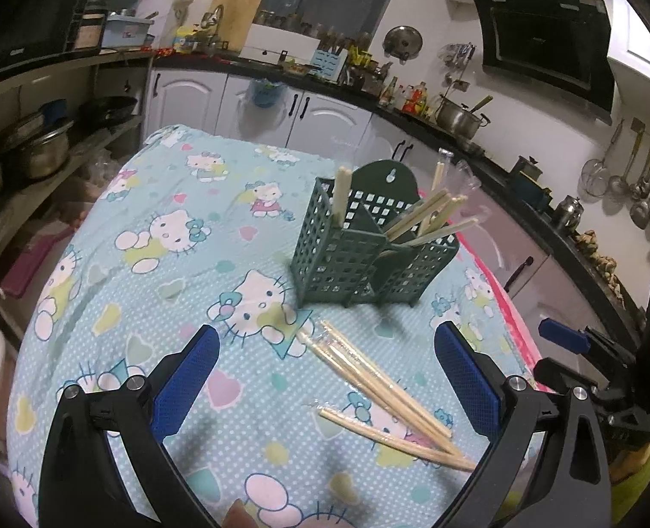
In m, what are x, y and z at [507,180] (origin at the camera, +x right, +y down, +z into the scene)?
(0.844, -0.381, 0.960)

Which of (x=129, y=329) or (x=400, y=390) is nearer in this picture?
(x=129, y=329)

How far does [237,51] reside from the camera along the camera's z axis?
4.160 feet

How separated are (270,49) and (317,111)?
0.72 meters

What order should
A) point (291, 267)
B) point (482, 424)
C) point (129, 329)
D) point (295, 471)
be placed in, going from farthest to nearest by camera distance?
point (291, 267)
point (129, 329)
point (295, 471)
point (482, 424)

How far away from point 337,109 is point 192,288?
135.2 cm

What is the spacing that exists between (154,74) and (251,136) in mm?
677

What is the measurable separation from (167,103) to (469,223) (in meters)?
1.47

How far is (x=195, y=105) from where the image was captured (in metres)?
1.06

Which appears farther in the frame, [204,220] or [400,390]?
[204,220]

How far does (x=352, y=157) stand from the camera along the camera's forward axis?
1484mm

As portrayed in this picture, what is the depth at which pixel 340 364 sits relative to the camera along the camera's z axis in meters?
0.25

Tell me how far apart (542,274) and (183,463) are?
2.440 ft

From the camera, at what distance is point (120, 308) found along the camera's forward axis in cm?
19.8

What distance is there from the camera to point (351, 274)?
282mm

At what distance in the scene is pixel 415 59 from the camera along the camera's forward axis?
4.925ft

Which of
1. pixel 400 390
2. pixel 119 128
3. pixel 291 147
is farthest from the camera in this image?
pixel 291 147

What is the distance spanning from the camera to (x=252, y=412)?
0.610 ft

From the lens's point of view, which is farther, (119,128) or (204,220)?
(119,128)

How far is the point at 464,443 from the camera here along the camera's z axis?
211mm

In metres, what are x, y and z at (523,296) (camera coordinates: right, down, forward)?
(0.512, 0.089, 0.538)

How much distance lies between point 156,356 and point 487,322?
0.48 m

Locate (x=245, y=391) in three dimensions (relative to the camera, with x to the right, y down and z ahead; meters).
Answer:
(-0.067, 0.108, 0.197)
